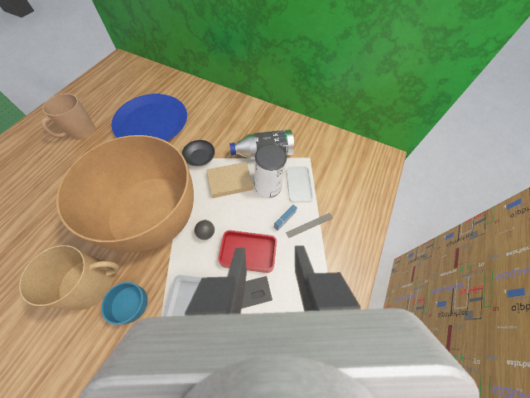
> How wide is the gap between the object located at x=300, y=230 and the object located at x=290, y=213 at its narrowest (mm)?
15
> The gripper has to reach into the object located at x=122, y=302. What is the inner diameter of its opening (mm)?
66
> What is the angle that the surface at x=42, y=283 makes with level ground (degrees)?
90
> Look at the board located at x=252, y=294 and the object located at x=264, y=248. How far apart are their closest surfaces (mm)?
7
